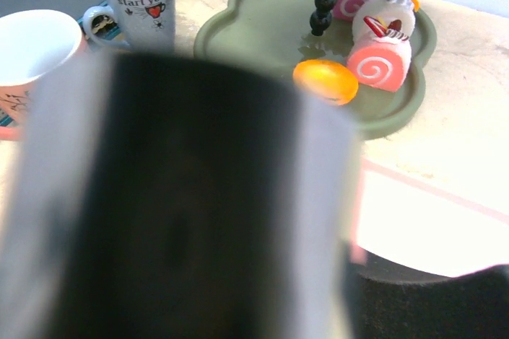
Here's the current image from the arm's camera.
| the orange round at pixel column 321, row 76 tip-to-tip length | 0.063 meters |
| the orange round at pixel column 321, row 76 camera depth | 0.300 meters |
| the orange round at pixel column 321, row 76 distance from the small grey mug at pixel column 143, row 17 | 0.181 meters |
